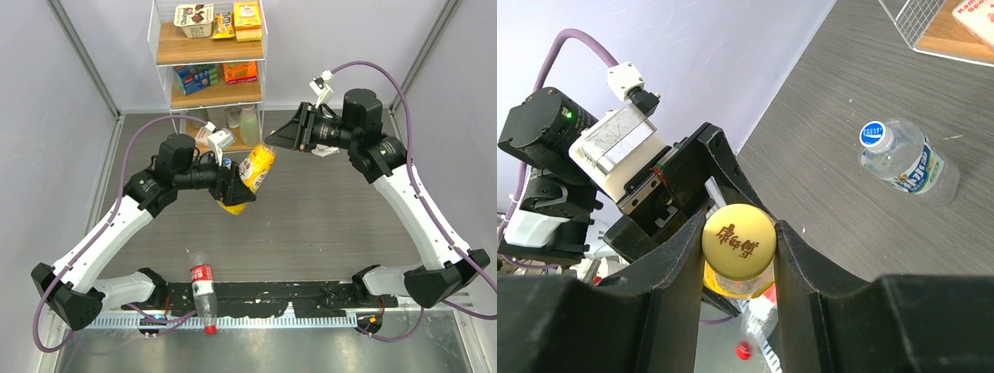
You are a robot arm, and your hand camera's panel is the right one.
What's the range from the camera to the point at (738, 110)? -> 84.4 centimetres.
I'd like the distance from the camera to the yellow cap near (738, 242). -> 12.0 centimetres.
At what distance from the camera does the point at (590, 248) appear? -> 52.0 centimetres.
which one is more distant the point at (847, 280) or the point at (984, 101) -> The point at (984, 101).
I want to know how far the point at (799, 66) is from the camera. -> 74.9 centimetres.
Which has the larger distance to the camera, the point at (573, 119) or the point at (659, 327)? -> The point at (573, 119).
